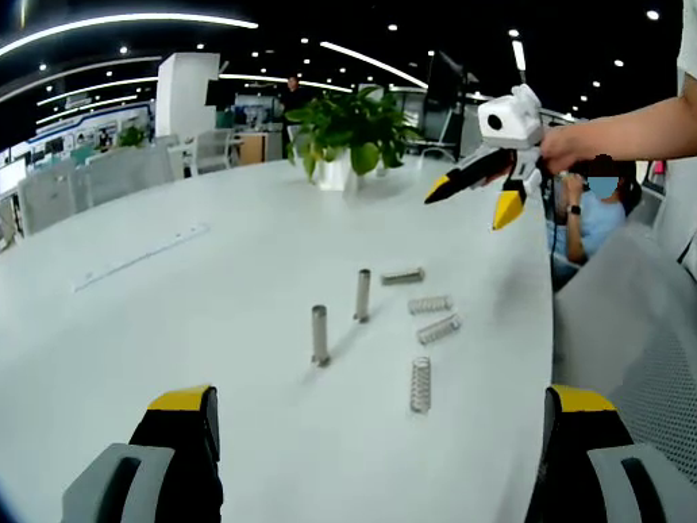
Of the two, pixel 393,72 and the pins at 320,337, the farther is pixel 393,72.
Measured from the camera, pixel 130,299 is 29.5cm away.
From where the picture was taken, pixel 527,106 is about 26.3cm away.
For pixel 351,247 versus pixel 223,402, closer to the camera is pixel 223,402.
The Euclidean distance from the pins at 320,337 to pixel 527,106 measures 35.2cm.
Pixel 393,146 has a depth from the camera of 76.6cm.
